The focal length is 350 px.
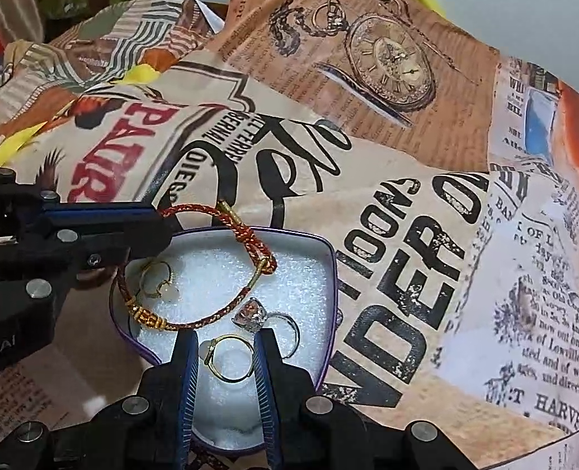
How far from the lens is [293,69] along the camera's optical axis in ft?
1.163

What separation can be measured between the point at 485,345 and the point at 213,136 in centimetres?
21.2

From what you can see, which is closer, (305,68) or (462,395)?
(462,395)

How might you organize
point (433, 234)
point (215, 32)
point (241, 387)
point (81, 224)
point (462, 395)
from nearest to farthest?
point (81, 224)
point (241, 387)
point (462, 395)
point (433, 234)
point (215, 32)

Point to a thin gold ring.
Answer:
(231, 358)

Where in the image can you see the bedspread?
[427, 232]

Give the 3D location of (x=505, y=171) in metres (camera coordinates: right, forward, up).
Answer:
(0.186, 0.247, 0.054)

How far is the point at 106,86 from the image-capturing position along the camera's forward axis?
25.1 cm

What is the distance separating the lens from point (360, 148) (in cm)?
28.9

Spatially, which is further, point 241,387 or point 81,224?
point 241,387

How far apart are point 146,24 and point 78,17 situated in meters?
0.707

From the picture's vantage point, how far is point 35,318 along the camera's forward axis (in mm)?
65

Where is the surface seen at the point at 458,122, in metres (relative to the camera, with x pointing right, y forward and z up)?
(0.220, 0.387, 0.142)

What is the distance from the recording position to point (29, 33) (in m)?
1.043

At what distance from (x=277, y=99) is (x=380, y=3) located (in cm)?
22.5

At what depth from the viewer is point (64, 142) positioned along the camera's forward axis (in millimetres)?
200

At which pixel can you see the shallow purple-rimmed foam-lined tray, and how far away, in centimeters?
(329, 277), 15.2 centimeters

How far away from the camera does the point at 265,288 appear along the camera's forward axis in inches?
5.96

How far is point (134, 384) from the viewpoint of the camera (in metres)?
0.141

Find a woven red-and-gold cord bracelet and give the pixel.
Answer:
[201, 271]

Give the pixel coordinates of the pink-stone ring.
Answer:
(259, 316)

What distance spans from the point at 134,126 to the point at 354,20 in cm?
31.2
